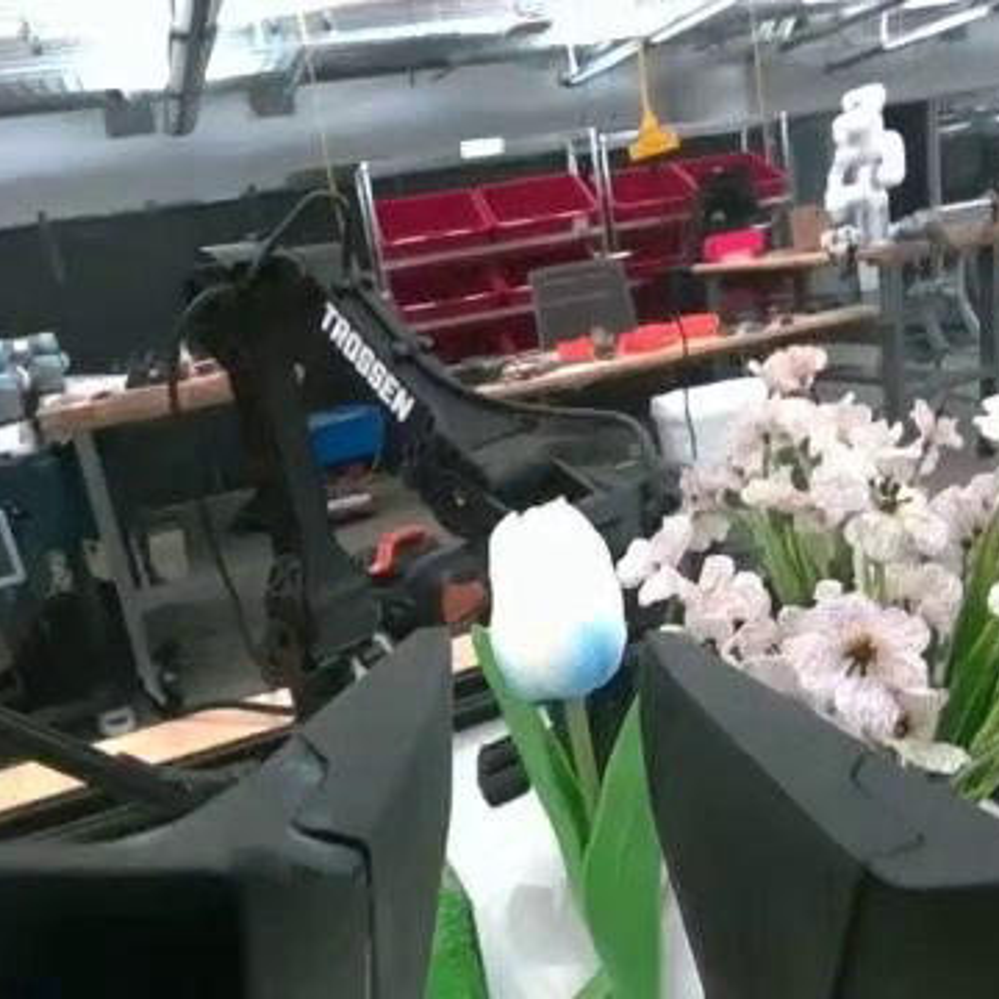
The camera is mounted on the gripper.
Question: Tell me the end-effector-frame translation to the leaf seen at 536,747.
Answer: right by 7 mm, down by 83 mm, forward by 96 mm

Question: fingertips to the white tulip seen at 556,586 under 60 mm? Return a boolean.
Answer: false

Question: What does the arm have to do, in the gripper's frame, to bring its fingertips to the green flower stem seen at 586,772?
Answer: right by 19 mm, down by 84 mm, forward by 87 mm

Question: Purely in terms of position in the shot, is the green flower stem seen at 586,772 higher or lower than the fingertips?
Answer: lower

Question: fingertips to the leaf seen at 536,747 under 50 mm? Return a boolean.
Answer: false

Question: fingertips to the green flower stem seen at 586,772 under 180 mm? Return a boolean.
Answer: true

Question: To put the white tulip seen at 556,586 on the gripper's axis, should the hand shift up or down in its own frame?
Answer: down

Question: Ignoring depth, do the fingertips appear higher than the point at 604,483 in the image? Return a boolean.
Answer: false

